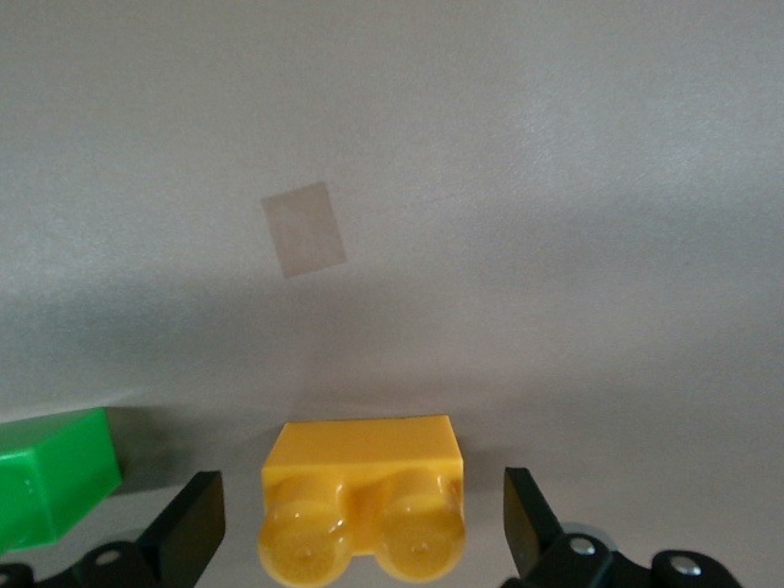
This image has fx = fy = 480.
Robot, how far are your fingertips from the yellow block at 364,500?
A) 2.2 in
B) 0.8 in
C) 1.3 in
B) 0.8 in
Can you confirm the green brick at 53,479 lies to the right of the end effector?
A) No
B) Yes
A) No
